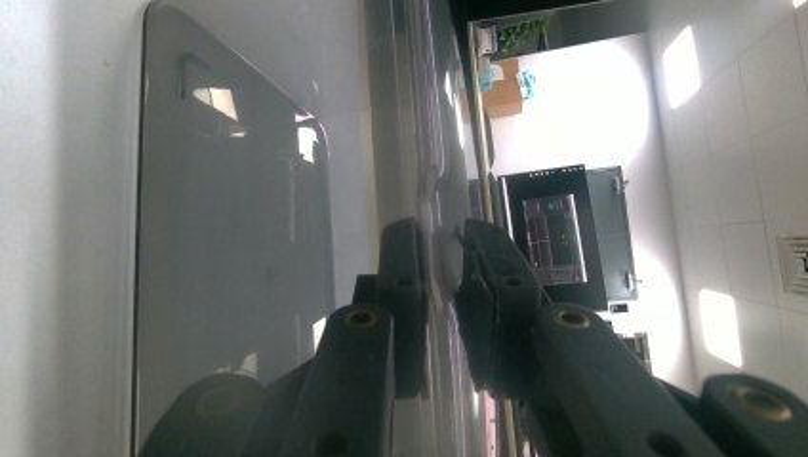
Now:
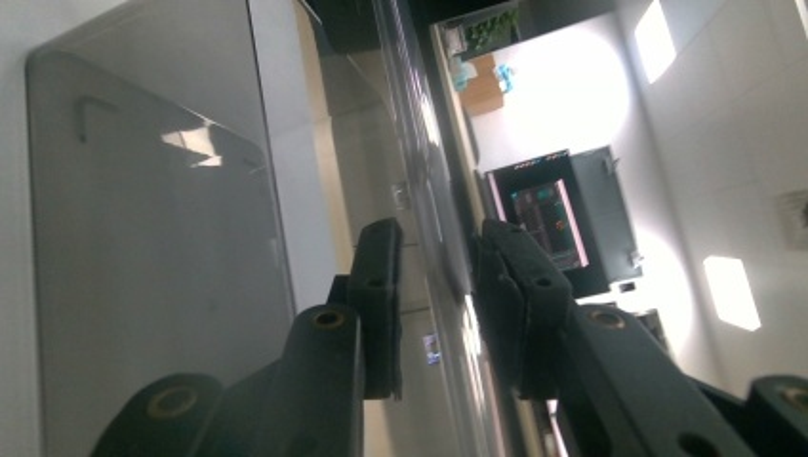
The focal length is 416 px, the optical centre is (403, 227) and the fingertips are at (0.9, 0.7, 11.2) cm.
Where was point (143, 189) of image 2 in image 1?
[225, 152]
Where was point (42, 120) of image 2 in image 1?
[154, 72]
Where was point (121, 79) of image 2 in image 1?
[215, 39]
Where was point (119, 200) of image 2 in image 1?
[205, 161]
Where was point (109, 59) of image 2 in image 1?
[211, 19]
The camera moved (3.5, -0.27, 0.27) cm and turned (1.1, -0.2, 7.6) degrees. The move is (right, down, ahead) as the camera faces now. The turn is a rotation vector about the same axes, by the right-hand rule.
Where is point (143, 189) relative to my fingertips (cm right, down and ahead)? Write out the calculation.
In image 1: (225, 152)
Lens distortion: small
With the camera's turn undone = (225, 152) rotated by (-1.1, 0.2, -7.6) degrees = (219, 184)
Parallax in x = 219 - 143 = 76 px
Pixels from centre = 219 - 403 = -184 px
Depth = (focal length * move right - pixels from centre * move ahead) / parallax = (416 * 3.5 - (-184) * 0.27) / 76 = (1456 - (-49.68)) / 76 = 1505.68 / 76 = 19.8 cm
Right of the camera = (x - centre x) * depth / focal length = (143 - 403) * 19.8 / 416 = -12.4 cm
Down from the camera = (y - centre y) * depth / focal length = (189 - 227) * 19.8 / 416 = -1.8 cm
From the fingertips = (right, down, depth) - fingertips = (-12.4, -1.8, 19.8) - (0.9, 0.7, 11.2) = (-13.3, -2.5, 8.6) cm
Between the fingers? no
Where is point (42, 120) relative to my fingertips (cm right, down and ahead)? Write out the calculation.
In image 1: (154, 72)
Lens distortion: small
With the camera's turn undone = (154, 72) rotated by (-1.1, 0.2, -7.6) degrees = (140, 115)
Parallax in x = 140 - 42 = 98 px
Pixels from centre = 140 - 403 = -263 px
Depth = (focal length * move right - pixels from centre * move ahead) / parallax = (416 * 3.5 - (-263) * 0.27) / 98 = (1456 - (-71.01)) / 98 = 1527.01 / 98 = 15.6 cm
Right of the camera ~ -13.7 cm
Down from the camera ~ -4.1 cm
From the fingertips = (right, down, depth) - fingertips = (-13.7, -4.1, 15.6) - (0.9, 0.7, 11.2) = (-14.6, -4.8, 4.4) cm
Between the fingers? no
